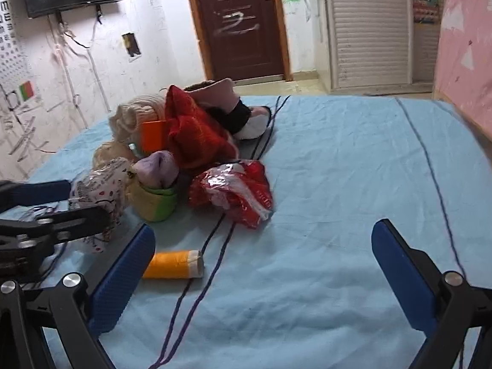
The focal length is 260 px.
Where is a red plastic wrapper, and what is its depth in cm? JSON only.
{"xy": [234, 191], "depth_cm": 17.5}
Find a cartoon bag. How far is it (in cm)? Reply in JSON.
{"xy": [102, 198], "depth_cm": 15.7}
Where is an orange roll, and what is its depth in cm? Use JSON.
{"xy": [174, 264], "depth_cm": 14.3}
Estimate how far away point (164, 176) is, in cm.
18.6
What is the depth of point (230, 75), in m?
2.724
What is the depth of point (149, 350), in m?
0.104
